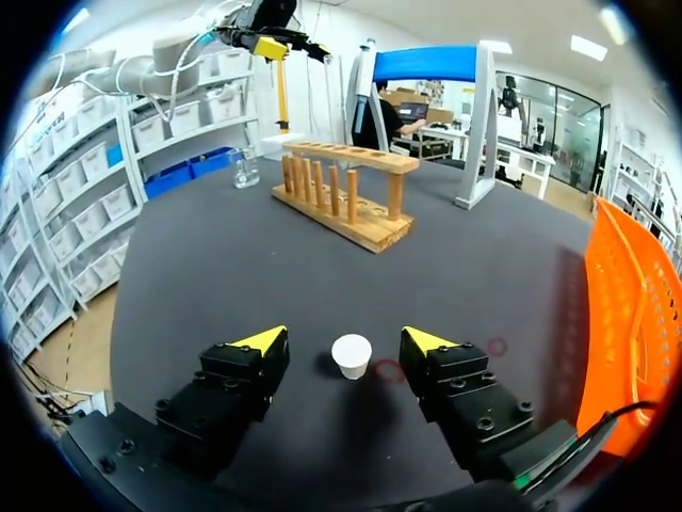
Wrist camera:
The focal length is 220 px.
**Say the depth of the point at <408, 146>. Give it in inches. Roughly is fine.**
122

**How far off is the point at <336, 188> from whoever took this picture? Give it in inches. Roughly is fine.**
10

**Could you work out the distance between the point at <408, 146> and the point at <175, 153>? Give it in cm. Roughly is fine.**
310

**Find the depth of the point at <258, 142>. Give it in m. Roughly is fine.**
2.02

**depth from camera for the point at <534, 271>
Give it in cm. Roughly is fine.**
18

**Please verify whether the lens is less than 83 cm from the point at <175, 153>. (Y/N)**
N.

